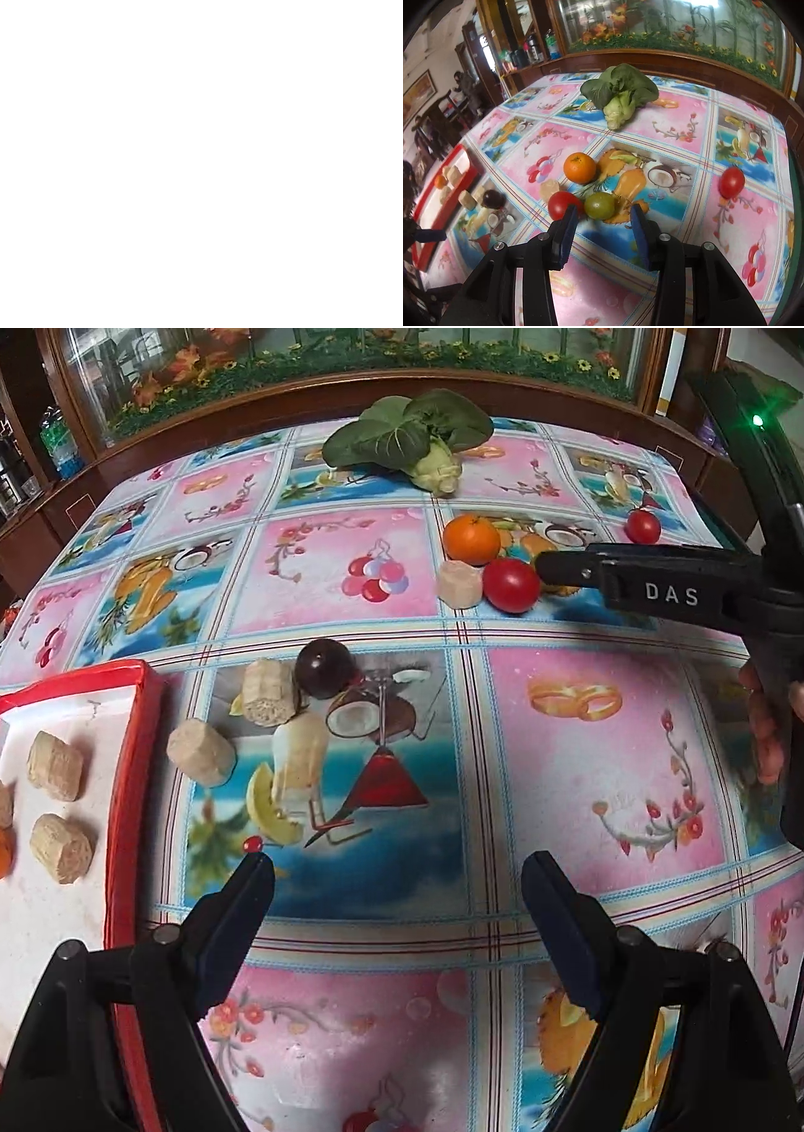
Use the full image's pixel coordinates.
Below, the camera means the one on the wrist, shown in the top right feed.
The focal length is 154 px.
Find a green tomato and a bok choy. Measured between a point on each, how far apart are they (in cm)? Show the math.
Green tomato: pixel (599, 206), depth ≈ 12.5 cm
Bok choy: pixel (621, 95), depth ≈ 20.4 cm
Offset across the image ≈ 13.8 cm
Depth offset = 20.4 - 12.5 = 7.9 cm
Total distance = sqrt(offset across the image^2 + depth offset^2) = sqrt(13.8^2 + 7.9^2) = 15.9 cm
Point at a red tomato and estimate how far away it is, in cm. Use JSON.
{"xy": [561, 204], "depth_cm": 12.5}
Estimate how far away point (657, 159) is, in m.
0.172
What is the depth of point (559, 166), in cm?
19.1
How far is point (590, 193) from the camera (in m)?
0.158
